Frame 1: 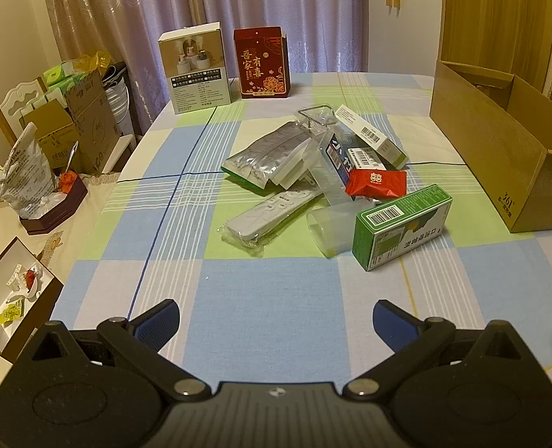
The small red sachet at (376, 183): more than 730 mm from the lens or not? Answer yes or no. no
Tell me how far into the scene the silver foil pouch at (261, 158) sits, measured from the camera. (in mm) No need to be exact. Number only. 395
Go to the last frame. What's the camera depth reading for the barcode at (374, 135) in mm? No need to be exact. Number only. 373
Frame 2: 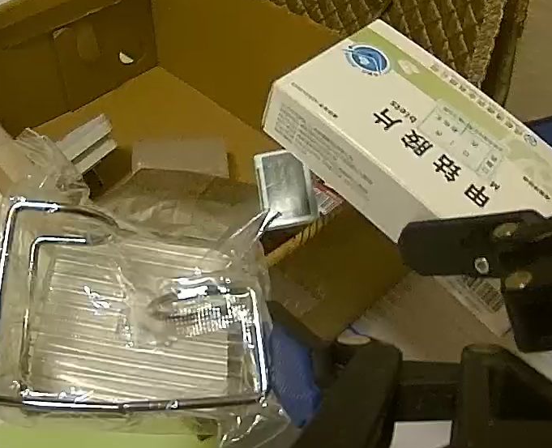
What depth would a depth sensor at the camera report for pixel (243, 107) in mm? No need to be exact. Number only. 512
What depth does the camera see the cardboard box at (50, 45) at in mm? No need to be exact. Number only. 470
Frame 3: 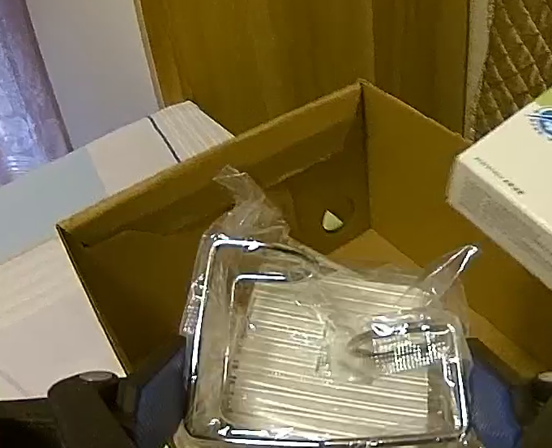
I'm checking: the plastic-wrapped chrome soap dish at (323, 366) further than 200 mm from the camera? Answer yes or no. no
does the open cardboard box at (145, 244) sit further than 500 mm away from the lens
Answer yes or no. no
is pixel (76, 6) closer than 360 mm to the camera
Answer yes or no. no
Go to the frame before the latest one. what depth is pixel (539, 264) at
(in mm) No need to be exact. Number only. 134
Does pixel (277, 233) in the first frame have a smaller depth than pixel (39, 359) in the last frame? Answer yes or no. yes
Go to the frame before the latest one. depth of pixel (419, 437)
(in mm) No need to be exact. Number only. 326
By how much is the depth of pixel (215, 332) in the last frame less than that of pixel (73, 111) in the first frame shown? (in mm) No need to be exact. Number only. 741
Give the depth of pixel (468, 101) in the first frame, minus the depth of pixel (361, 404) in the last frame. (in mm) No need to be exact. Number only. 227
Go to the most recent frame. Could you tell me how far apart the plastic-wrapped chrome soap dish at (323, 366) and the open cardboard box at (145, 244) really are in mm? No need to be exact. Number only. 220
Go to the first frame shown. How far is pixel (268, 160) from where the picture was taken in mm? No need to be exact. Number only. 390
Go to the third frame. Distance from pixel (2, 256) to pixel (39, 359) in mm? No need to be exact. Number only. 132
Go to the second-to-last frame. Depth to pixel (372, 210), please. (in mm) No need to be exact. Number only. 207
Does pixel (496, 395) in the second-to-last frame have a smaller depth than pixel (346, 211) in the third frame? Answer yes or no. yes
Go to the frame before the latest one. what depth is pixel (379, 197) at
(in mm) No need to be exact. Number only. 203
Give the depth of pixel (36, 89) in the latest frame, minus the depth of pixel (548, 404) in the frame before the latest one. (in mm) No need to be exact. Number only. 1280
